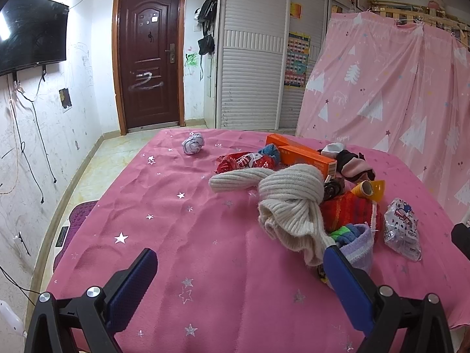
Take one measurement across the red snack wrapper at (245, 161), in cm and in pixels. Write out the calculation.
Real span ≈ 6.8 cm
Endpoints: (219, 163), (273, 159)
Span in pixels = √((273 − 219)² + (163 − 159)²) = 54 px
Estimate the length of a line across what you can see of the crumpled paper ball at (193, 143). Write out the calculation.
Real span ≈ 3.6 cm
Endpoints: (183, 149), (203, 139)
Span in pixels = √((203 − 183)² + (149 − 139)²) = 22 px
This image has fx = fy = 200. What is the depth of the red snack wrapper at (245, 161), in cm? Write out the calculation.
Depth = focal length × real span / span in pixels = 200 × 6.8 / 54 = 25.2 cm
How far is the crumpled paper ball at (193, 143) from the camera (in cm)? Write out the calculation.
Depth = focal length × real span / span in pixels = 200 × 3.6 / 22 = 32.7 cm
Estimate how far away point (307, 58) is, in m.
1.903
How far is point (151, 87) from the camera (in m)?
2.146
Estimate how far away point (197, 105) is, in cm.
245.2
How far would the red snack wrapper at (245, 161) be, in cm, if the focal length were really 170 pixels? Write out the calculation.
Depth = focal length × real span / span in pixels = 170 × 6.8 / 54 = 21.4 cm
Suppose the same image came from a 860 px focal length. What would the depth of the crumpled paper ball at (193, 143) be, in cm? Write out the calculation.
Depth = focal length × real span / span in pixels = 860 × 3.6 / 22 = 140.7 cm
